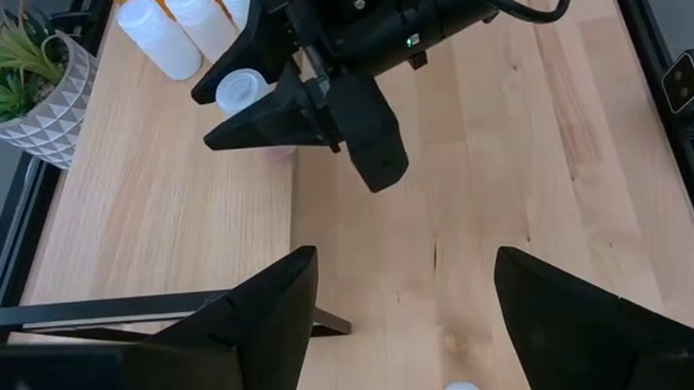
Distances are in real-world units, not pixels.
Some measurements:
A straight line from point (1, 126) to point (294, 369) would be 484 mm long.
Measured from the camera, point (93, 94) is 365 mm away.
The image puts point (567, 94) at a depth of 417 mm.
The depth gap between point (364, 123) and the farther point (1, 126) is 231 mm.
